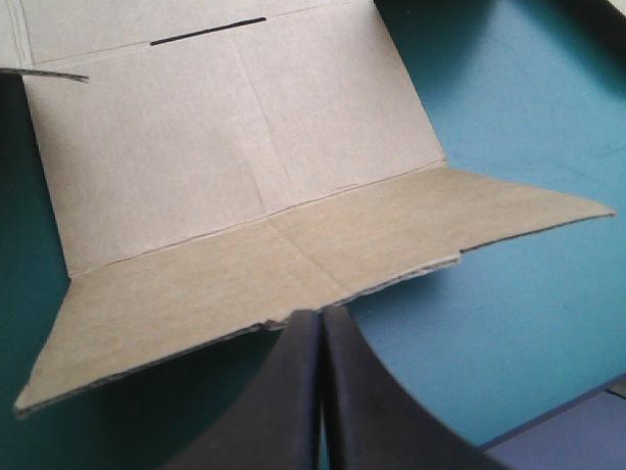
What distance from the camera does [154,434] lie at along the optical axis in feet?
0.626

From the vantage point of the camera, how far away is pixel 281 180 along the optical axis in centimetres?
22.2

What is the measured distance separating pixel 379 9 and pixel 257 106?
0.084 meters

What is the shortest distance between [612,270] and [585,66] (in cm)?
10.7

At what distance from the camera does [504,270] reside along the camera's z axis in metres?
0.225

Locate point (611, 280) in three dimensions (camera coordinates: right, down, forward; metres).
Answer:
(0.133, 0.020, 0.229)

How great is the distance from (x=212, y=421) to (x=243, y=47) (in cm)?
16.3

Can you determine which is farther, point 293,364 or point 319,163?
point 319,163

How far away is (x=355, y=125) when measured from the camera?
233mm

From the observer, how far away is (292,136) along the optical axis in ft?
0.745

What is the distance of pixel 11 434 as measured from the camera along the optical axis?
0.607 feet

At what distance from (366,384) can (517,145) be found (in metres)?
0.193

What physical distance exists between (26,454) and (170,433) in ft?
0.162

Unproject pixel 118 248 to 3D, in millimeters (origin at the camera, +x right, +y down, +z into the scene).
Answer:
(-78, 5, 205)

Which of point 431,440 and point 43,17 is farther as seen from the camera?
point 43,17

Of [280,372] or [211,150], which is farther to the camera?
[211,150]

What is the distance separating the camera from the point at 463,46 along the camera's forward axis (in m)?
0.252

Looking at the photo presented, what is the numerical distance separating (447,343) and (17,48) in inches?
8.79

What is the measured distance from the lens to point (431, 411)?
0.206m

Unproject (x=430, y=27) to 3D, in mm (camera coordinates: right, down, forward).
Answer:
(59, -105, 252)

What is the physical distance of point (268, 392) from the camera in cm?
8.2
